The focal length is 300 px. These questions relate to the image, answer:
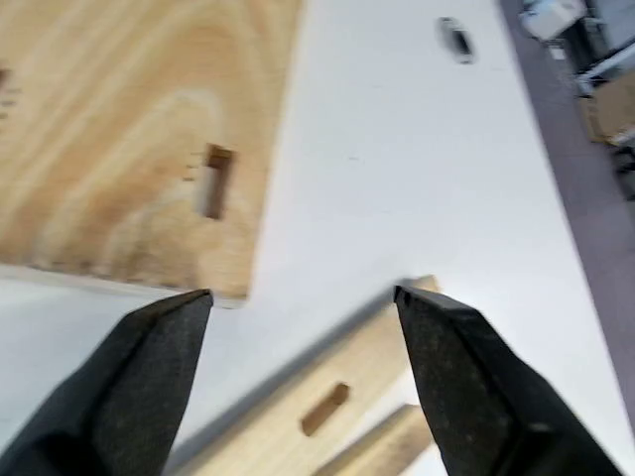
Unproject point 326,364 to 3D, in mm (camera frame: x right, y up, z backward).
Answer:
(6, -52, -148)

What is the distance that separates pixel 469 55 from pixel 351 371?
0.33 meters

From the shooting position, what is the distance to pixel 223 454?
0.12 meters

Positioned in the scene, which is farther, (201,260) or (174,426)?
(201,260)

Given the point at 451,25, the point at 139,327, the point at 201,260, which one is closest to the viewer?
the point at 139,327

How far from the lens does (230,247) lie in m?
0.13

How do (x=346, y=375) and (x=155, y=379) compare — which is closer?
(x=155, y=379)

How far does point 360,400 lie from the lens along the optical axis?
15.0cm

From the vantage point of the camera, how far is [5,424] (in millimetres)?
104

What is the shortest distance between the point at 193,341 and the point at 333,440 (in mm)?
90

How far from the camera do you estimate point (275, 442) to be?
129 mm

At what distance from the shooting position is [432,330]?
7.7 cm

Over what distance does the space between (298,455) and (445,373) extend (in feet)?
0.31

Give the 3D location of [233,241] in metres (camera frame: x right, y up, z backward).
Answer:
(-0.036, 0.008, -0.132)

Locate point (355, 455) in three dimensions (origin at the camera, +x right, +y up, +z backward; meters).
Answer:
(0.019, -0.094, -0.144)

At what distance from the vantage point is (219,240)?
0.423ft

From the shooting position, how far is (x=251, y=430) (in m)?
0.12

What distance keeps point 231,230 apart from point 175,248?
0.080 feet

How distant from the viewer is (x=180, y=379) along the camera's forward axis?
79 millimetres

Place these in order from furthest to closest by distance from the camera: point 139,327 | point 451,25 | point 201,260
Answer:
point 451,25 > point 201,260 > point 139,327

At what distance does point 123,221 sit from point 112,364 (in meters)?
0.07

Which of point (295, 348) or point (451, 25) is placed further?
point (451, 25)
